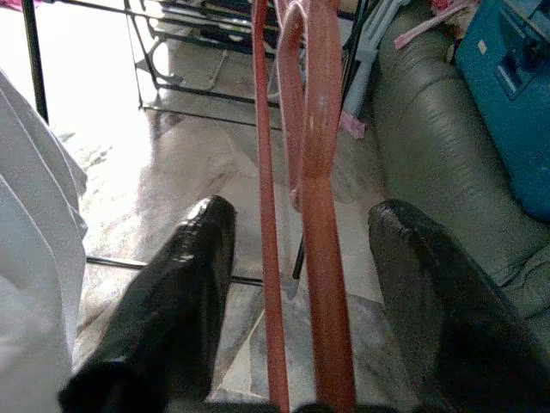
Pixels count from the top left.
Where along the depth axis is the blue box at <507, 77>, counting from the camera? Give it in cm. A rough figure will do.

about 65 cm

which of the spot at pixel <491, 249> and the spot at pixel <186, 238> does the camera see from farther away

the spot at pixel <491, 249>

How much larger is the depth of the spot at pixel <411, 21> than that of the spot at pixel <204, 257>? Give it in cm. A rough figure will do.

about 99 cm

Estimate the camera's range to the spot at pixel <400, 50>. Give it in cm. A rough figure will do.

about 100 cm

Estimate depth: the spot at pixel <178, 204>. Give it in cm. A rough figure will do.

about 96 cm

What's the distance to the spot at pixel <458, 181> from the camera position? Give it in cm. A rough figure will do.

about 66 cm

